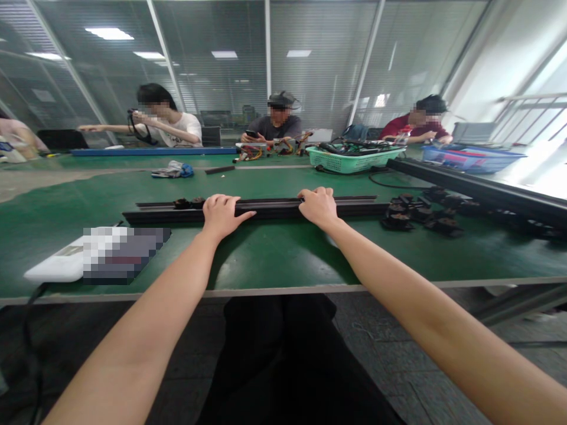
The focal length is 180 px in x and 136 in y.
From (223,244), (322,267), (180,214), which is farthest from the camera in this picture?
(180,214)

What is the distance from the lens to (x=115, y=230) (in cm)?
34.7

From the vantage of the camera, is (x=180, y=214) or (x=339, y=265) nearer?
(x=339, y=265)

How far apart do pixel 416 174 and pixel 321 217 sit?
1.856ft

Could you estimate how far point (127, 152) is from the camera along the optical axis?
1.207 meters

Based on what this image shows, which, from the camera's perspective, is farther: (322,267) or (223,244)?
(223,244)

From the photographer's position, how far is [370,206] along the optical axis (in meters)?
0.470

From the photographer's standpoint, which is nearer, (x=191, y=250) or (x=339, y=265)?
(x=191, y=250)

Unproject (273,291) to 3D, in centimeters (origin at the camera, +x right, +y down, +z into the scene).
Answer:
(-1.4, 15.3, 26.0)

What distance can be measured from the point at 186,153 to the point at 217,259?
1.236 m

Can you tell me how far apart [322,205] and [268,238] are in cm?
14.0

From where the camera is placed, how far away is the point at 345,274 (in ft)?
0.967

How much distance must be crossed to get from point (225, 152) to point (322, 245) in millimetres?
1159

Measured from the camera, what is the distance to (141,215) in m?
0.400

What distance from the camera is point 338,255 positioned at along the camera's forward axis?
1.088 ft

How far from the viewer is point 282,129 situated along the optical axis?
5.531 feet

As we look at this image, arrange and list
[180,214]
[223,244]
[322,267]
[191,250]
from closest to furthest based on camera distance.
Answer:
1. [191,250]
2. [322,267]
3. [223,244]
4. [180,214]

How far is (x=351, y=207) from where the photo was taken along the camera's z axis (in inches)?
18.46

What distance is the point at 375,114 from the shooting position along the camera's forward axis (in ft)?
17.856

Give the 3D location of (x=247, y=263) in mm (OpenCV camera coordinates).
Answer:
(-62, 119, 310)

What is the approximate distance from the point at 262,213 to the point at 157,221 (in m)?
0.244

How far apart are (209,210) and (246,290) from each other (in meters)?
0.226

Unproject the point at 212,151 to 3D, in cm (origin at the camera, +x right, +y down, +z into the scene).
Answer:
(-48.0, -53.6, 123.3)
